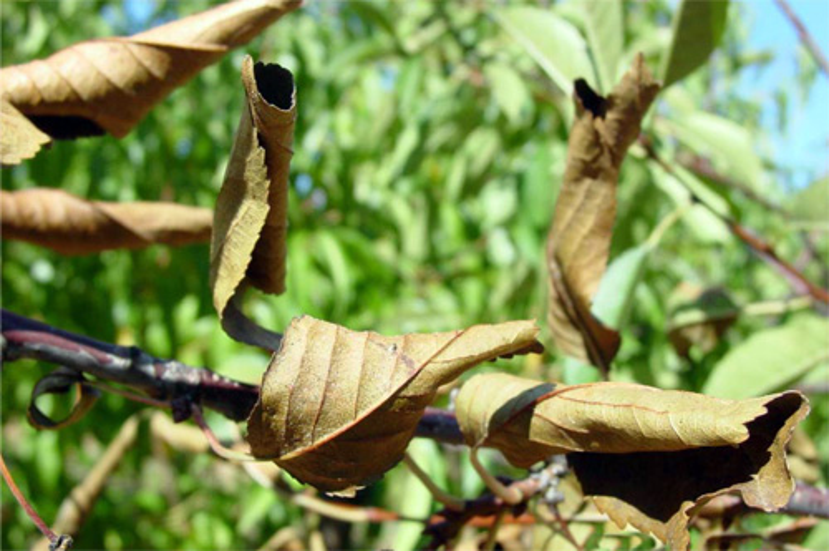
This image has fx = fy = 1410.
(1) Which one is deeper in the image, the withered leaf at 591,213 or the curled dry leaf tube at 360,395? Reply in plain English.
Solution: Comparing how far the curled dry leaf tube at 360,395 and the withered leaf at 591,213 are from the camera, the farther is the withered leaf.
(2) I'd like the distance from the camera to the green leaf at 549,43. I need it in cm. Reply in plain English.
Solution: The image puts the green leaf at 549,43 at a depth of 40.0 centimeters.
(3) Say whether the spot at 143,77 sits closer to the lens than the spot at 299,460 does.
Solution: No
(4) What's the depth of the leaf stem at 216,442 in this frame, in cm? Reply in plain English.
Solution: In this image, the depth of the leaf stem at 216,442 is roughly 28.1 centimeters.
